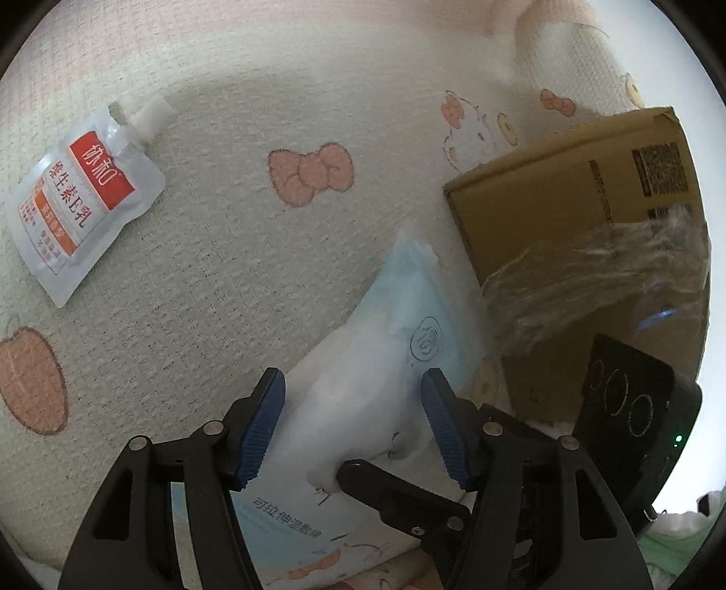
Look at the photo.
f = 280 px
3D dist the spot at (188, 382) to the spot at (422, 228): 6 in
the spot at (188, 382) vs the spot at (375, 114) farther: The spot at (375, 114)
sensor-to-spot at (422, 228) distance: 7 in
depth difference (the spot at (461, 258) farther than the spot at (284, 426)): 4 in
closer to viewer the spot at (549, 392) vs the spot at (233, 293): The spot at (233, 293)
